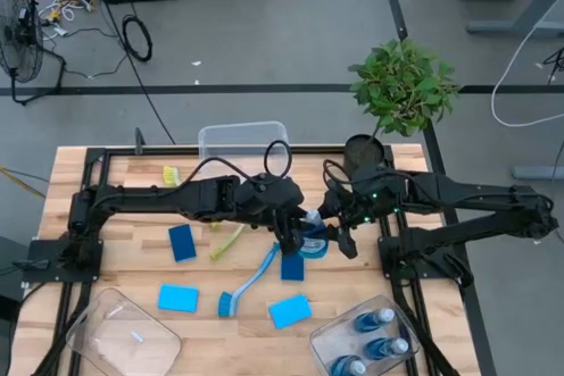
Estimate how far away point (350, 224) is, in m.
0.757
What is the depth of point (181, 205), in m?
0.646
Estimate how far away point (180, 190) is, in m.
0.659
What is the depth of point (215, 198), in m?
0.656
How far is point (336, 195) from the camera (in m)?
0.711
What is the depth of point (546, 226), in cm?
70.2
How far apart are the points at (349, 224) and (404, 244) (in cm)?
26.1
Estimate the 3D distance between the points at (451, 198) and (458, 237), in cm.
21.8
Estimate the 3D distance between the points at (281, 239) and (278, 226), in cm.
3.4
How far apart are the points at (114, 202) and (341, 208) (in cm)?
42.6
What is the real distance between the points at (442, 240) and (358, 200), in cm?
27.9
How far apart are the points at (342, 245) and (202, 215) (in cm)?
28.3
